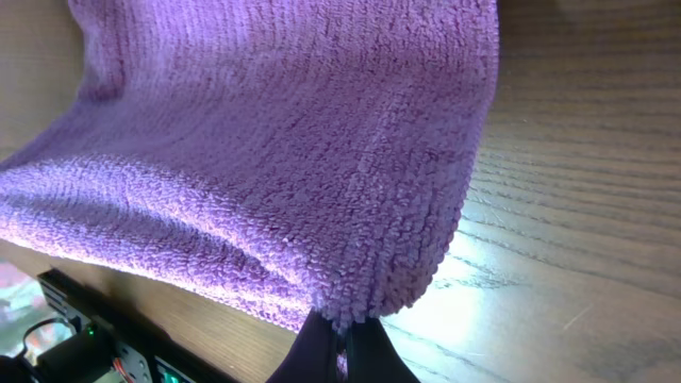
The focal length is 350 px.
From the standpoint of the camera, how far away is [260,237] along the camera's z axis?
0.340ft

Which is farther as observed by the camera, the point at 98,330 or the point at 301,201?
the point at 98,330

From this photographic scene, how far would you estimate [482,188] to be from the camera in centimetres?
16.3

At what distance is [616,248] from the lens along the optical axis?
142mm

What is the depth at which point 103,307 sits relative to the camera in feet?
1.502

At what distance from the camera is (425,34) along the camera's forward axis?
12.9cm

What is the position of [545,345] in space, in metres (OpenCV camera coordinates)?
(0.104, 0.078, 0.171)

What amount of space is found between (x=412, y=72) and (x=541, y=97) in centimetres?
5.5

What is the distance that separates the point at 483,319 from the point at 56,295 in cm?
59.6

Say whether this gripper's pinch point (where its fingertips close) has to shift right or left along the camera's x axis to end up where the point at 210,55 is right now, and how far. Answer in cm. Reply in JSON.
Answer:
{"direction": "left", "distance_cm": 7.0}

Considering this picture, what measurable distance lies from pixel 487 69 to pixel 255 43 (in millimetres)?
112

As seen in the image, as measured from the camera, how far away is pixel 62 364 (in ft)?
1.287

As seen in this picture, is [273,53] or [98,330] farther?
[98,330]

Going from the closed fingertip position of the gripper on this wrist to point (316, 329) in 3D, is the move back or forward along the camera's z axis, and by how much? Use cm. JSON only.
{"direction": "back", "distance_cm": 2.3}

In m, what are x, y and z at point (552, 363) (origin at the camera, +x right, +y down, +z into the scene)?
(0.108, 0.087, 0.172)

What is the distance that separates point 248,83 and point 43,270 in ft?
2.068

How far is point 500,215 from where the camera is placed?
162mm

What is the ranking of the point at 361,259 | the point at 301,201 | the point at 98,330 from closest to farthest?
the point at 361,259 < the point at 301,201 < the point at 98,330

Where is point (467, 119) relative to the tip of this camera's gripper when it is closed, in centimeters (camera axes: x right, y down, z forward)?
(4.4, -5.8, 2.1)

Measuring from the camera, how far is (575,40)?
128mm

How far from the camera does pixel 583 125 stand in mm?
135

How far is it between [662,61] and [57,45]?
1.419ft

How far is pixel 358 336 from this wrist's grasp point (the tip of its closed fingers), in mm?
27

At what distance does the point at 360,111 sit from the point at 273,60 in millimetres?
66

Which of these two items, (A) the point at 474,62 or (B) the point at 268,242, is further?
(A) the point at 474,62

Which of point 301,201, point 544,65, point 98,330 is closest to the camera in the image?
point 301,201

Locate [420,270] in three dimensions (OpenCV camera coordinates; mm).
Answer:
(21, 20, 87)
